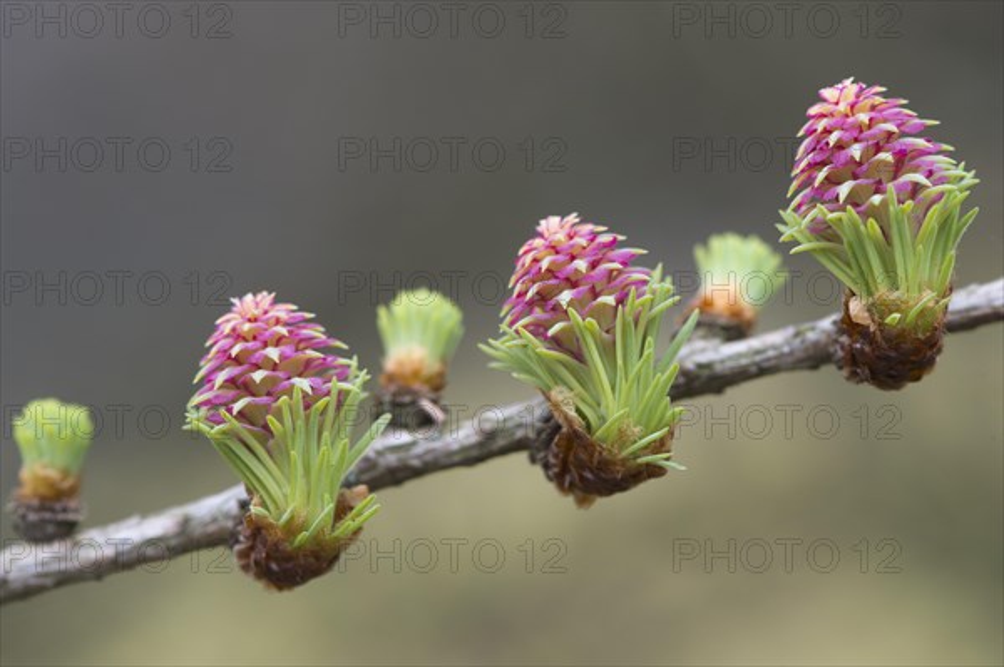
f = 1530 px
Does the pink and green cone located at (879, 226) fit in 1 inch of space side to side? Write 1 for yes and 0 for no.
Answer: 1
If I'm looking through this camera, how far away is the brown bud base located at (588, 460)? Round it.
Answer: 4 inches
What's the depth to the pink larch cone located at (265, 361)? Round it.
Answer: 4 inches
